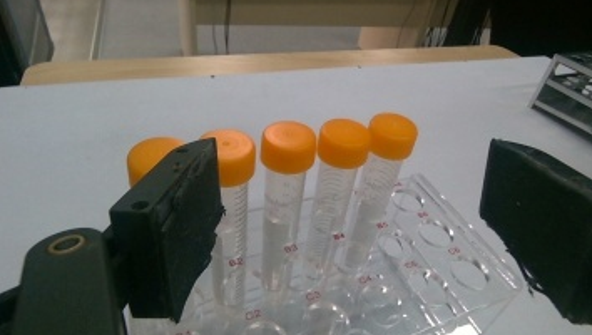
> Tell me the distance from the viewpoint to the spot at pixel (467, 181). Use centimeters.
32.5
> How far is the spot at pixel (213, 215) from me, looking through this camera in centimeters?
8.9
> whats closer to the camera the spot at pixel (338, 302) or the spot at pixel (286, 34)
spot at pixel (338, 302)
